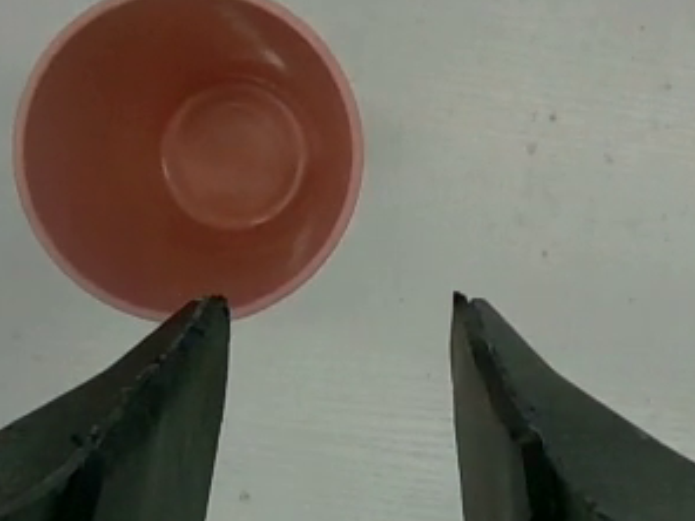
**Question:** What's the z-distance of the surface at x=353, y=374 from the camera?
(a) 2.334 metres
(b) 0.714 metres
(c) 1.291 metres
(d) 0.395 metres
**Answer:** d

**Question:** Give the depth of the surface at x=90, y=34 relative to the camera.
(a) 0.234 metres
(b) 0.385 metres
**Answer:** a

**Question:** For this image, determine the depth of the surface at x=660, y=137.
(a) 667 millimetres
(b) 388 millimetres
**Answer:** b

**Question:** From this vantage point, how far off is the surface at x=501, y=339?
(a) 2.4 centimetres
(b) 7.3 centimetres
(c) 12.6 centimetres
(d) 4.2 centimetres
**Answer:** c

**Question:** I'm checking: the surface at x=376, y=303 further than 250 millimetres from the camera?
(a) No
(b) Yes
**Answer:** b

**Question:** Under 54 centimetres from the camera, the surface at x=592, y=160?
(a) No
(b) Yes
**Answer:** b

